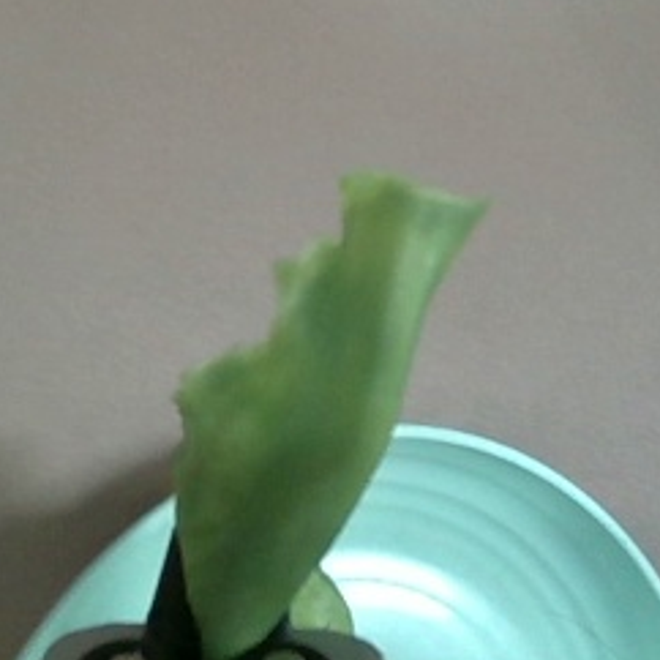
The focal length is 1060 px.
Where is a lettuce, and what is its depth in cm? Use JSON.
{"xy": [293, 413], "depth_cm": 12.8}
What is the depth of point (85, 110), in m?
0.258
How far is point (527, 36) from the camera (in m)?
0.320
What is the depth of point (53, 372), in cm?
24.5
